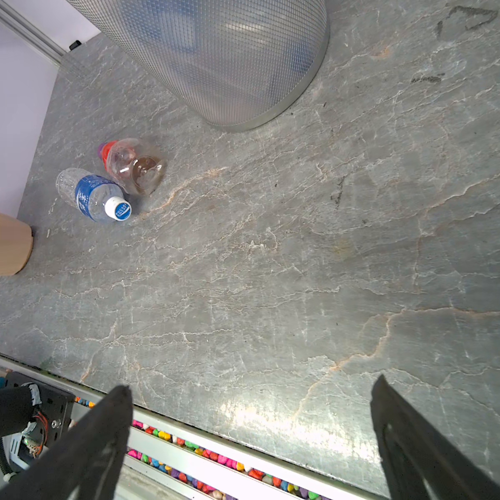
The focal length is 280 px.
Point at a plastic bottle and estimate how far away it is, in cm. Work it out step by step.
Pixel: (87, 190)
Edge pixels: (82, 212), (105, 178)
Apparent size = √((105 − 82)² + (212 − 178)²) = 41 px
Actual size ≈ 6.1 cm
Distance from the camera = focal length × actual size / apparent size = 280 × 6.1 / 41 = 41.7 cm
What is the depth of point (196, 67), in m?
0.28
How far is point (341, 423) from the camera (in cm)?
24.9
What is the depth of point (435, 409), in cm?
22.1
